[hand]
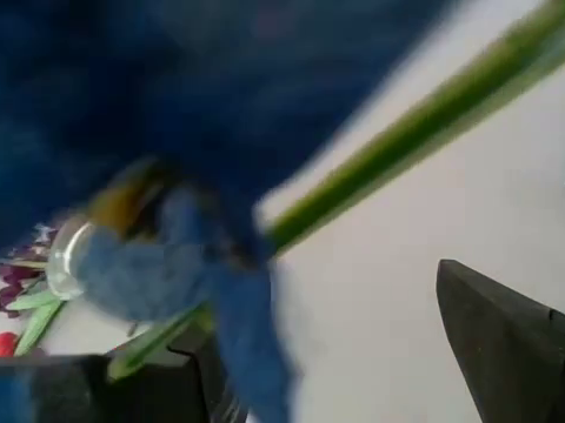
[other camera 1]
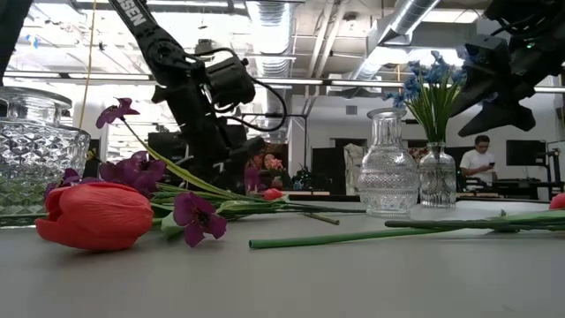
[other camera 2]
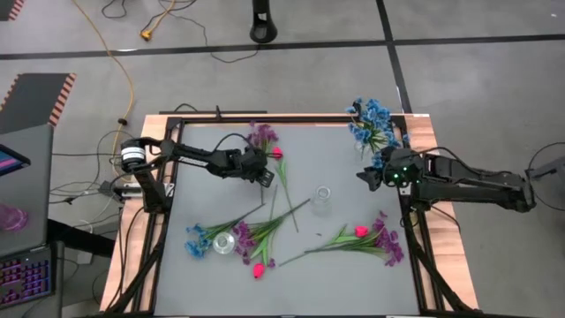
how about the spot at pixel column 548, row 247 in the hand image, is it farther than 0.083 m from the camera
Yes
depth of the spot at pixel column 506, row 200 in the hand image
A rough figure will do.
0.21 m
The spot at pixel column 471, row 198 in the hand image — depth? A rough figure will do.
0.23 m
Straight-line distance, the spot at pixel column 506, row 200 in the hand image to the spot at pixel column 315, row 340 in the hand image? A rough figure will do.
0.15 m
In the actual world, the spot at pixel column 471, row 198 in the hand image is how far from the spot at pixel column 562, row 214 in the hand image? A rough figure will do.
0.05 m
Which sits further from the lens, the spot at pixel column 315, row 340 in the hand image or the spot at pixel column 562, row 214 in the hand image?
The spot at pixel column 315, row 340 in the hand image
